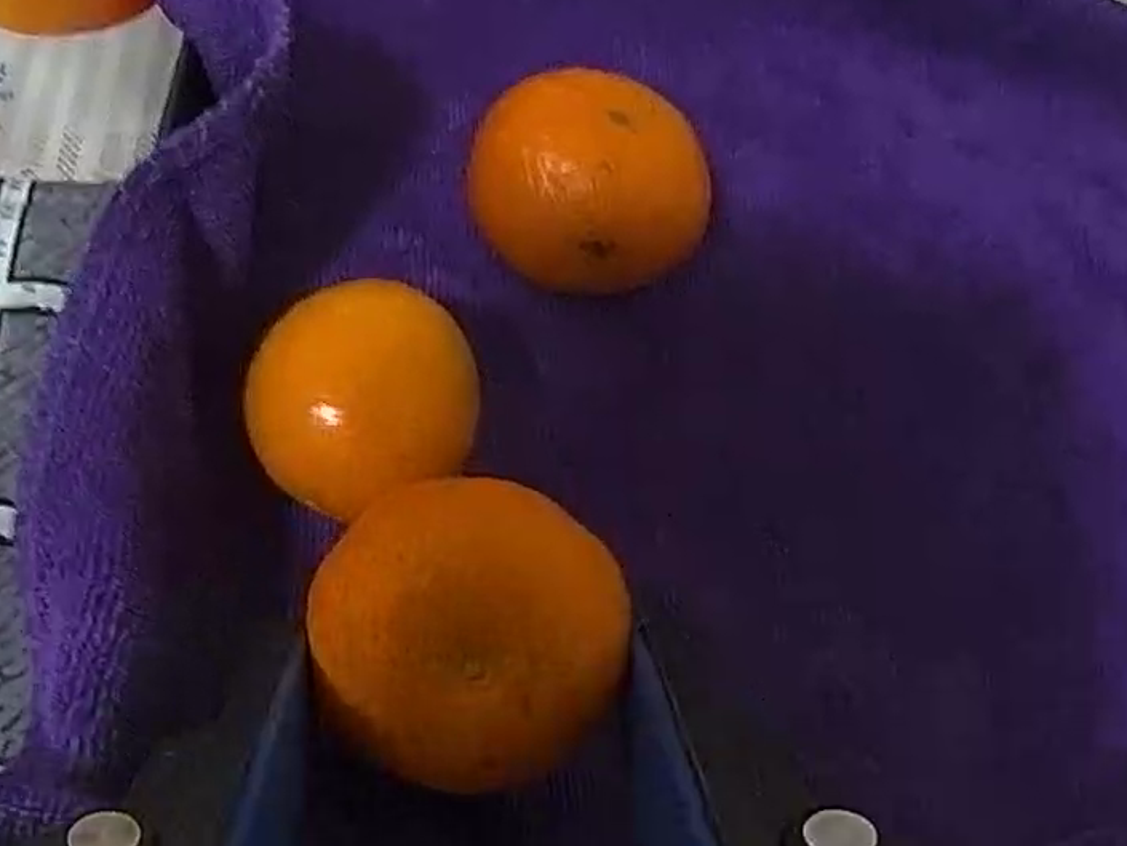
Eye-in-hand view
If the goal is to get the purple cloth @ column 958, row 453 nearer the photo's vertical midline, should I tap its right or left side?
Right.
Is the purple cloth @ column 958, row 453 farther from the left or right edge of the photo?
Left.
